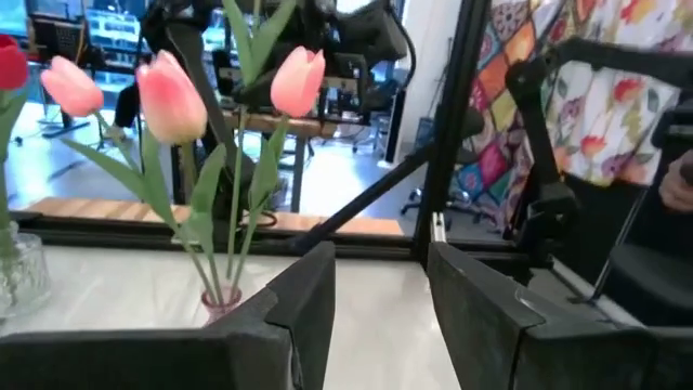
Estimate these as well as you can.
Operator: The long green leaf @ [112, 166] doesn't move. Which direction in the frame, up or down, does the pink vase @ [214, 308] have to travel to reach it?
a: up
b: down
Robot: a
Operator: Quick one: left or right to back the gripper off from the pink vase @ [214, 308]?
a: right
b: left
Robot: a
Operator: Is the long green leaf @ [112, 166] farther left than the robot hand?
a: No
b: Yes
Robot: b
